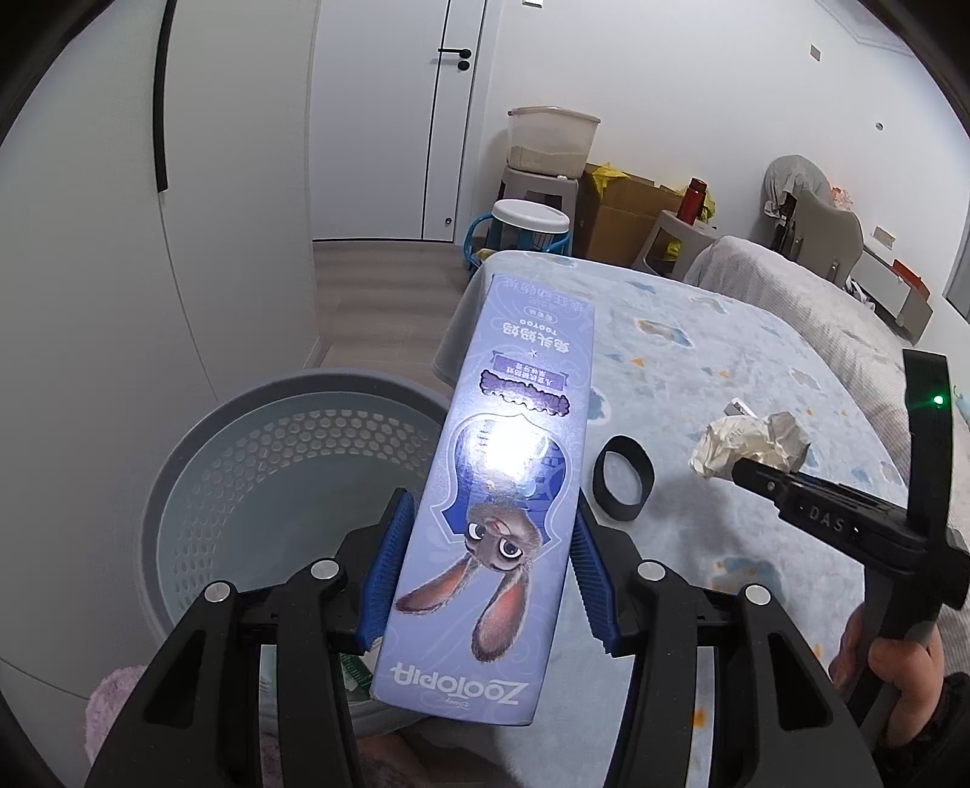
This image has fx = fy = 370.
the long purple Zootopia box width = 4.3 centimetres.
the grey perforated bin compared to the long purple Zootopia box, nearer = The long purple Zootopia box.
